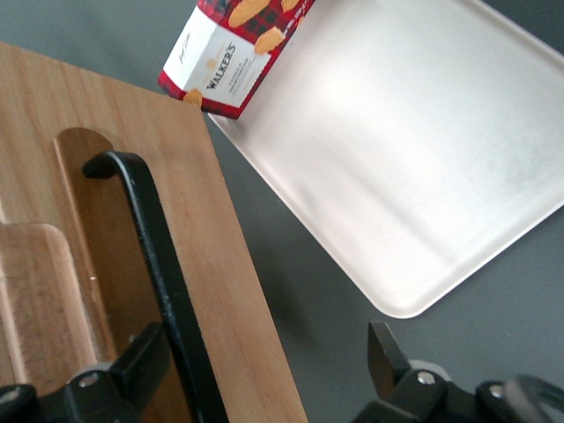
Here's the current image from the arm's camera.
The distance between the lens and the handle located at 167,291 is 14.4 centimetres.
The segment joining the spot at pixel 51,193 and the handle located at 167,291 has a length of 7.3 centimetres.
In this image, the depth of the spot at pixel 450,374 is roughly 33.8 centimetres.
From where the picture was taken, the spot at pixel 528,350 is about 30.4 centimetres away.
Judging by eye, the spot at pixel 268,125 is 41.8 centimetres from the camera.
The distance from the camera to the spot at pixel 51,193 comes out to 15.6 centimetres.
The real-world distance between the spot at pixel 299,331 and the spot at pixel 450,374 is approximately 17.1 centimetres.
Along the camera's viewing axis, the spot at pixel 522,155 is 29.5 centimetres out.
